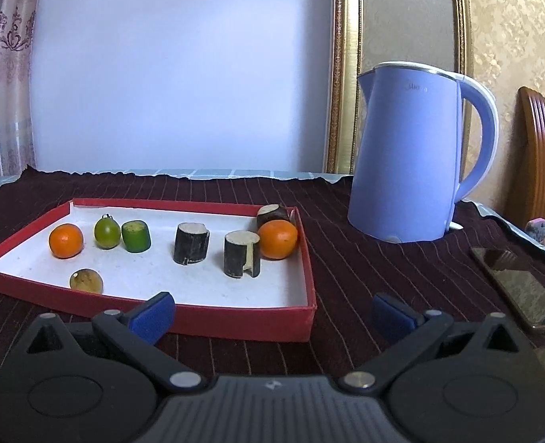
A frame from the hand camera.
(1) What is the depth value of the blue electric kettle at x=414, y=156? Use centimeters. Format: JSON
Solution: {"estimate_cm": 32.2}
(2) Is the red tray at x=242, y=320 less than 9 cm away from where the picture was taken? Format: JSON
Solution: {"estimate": false}
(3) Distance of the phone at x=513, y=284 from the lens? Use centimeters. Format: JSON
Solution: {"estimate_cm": 24.5}
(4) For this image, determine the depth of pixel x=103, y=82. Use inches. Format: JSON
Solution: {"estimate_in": 33.1}
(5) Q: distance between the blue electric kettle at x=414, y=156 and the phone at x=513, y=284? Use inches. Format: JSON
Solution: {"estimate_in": 7.7}
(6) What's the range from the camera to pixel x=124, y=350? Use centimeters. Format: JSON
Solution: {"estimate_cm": 6.5}
